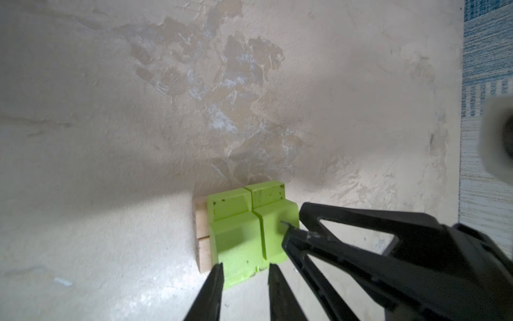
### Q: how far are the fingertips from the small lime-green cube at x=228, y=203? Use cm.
About 3.7 centimetres

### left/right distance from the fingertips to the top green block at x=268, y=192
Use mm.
18 millimetres right

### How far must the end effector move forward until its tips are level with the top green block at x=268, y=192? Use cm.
About 4.9 centimetres

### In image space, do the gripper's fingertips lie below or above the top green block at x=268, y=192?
Below

